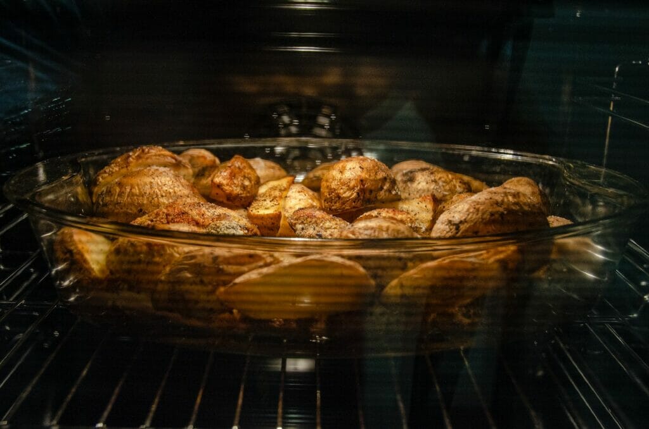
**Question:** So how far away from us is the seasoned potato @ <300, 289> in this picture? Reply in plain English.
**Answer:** Seen from the camera, the seasoned potato @ <300, 289> lies at a depth of 15.7 in.

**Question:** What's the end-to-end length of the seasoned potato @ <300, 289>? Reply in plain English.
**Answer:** Based on the photo, the length of the seasoned potato @ <300, 289> is estimated at 3.0 in.

